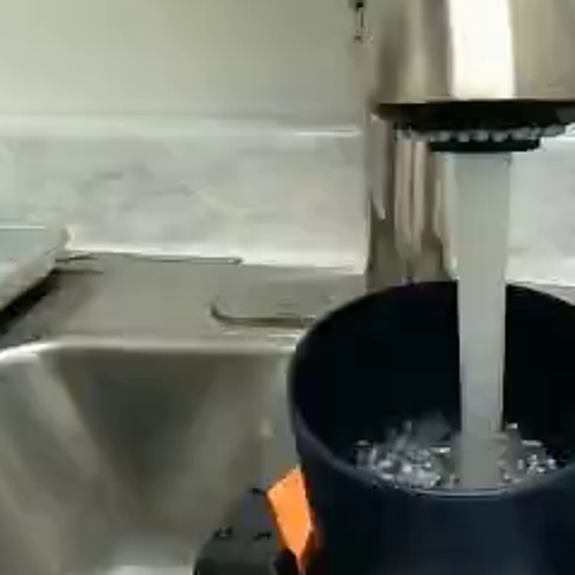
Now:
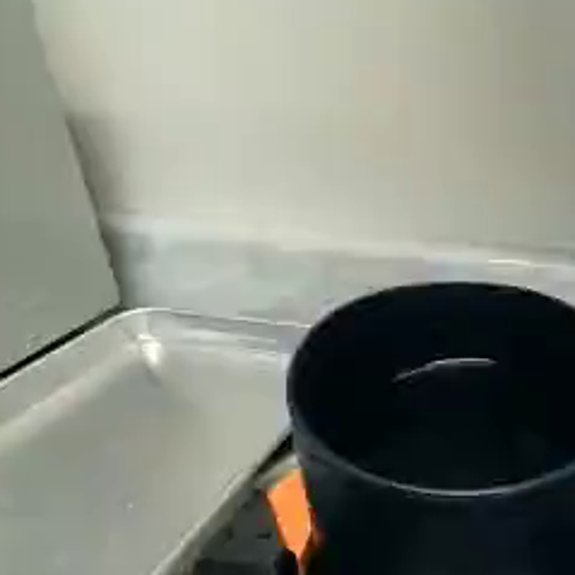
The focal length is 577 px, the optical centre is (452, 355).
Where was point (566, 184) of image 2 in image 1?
[279, 31]
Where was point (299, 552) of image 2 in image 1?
on the gripper
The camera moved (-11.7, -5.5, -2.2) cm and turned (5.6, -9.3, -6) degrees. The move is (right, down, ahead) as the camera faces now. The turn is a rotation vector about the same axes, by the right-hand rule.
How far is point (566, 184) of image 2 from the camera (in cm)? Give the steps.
Match in image 1: (279, 31)
Lens distortion: small
Corrected for the turn = (279, 31) rotated by (-5.6, 9.3, 6) degrees = (412, 99)
Disparity in x = 412 - 566 = -154 px
Pixels from centre = 412 - 452 = -40 px
Depth = (focal length * move right - pixels from centre * move ahead) / disparity = (577 * (-11.7) - (-40) * (-2.2)) / (-154) = (-6750.9 - 88) / (-154) = -6838.9 / (-154) = 44.4 cm
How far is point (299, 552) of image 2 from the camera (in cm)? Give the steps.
Match in image 1: it moves with the camera, so can't triangulate
Depth by eye ~ 13.9 cm
